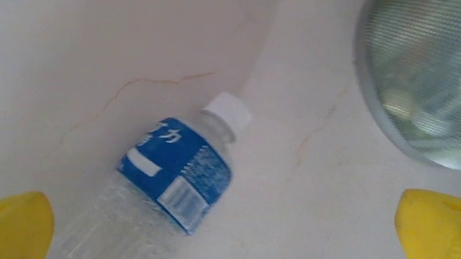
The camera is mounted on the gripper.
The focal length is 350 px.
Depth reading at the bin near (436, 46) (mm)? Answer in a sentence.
That's 264 mm.
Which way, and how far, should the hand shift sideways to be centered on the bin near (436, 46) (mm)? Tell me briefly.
Approximately 166 mm to the right.
